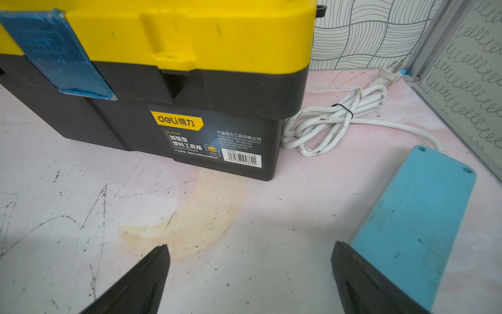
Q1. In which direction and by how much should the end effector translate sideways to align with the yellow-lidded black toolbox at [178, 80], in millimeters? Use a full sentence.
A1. Seen from the wrist camera, the yellow-lidded black toolbox at [178, 80] is offset from the fingertips by 49 millimeters left.

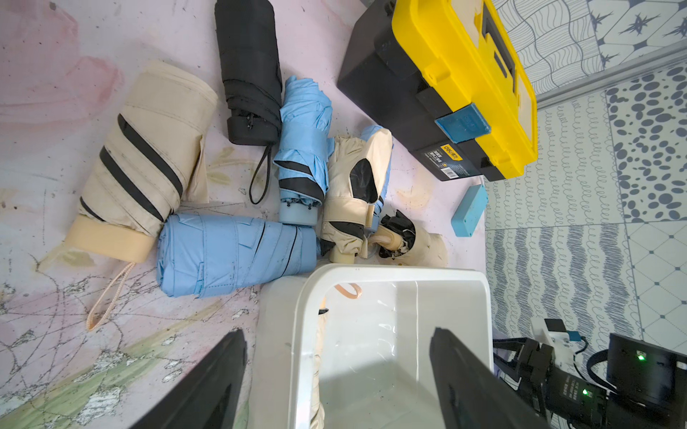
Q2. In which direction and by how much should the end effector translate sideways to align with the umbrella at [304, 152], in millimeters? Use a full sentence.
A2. Seen from the wrist camera, the umbrella at [304, 152] is offset from the fingertips by 40 millimeters left.

